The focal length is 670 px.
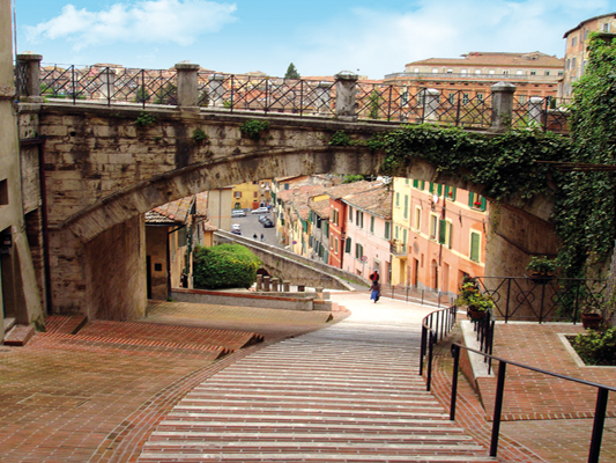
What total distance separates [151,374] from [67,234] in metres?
5.53

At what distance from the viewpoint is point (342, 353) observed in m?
11.0

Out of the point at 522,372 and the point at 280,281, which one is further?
the point at 280,281

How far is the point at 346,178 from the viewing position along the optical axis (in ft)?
195

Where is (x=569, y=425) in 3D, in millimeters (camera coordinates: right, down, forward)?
(2528, 1874, 6538)

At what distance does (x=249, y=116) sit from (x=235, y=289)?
17605mm

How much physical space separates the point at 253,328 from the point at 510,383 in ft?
27.9

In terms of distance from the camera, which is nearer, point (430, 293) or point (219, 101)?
point (219, 101)

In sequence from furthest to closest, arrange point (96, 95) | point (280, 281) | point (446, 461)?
point (280, 281), point (96, 95), point (446, 461)

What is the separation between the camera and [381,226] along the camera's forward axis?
40069 millimetres

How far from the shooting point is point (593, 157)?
11.6 m

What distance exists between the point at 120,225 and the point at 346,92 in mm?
6978

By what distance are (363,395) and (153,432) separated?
2571mm

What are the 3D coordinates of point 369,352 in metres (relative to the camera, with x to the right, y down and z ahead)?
(1.05, 2.07, 11.50)

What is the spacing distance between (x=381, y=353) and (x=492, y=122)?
497 cm

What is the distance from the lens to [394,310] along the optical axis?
2380cm

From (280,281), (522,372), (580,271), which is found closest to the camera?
(522,372)

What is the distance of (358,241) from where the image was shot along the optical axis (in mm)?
43929

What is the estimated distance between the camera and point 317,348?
1152 cm

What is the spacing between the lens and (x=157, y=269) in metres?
21.6

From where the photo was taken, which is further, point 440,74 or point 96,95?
point 440,74

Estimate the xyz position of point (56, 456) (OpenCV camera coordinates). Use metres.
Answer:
(-1.98, 1.76, 5.24)

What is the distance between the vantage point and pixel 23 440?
5571 mm
